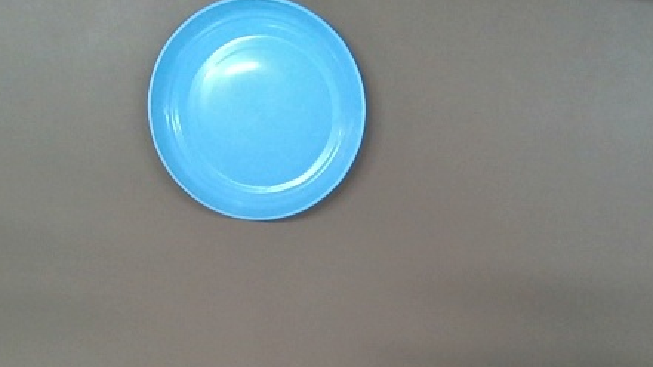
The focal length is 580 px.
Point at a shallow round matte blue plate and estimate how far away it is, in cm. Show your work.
Position in the image: (256, 113)
Edge pixels: (148, 108), (364, 108)
Apparent size = 364 - 148 = 216 px
Physical size ≈ 20.1 cm
Distance = focal length * physical size / apparent size = 580 * 20.1 / 216 = 54.0 cm
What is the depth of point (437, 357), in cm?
59.3
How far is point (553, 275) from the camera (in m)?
0.57
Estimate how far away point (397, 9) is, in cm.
51.8
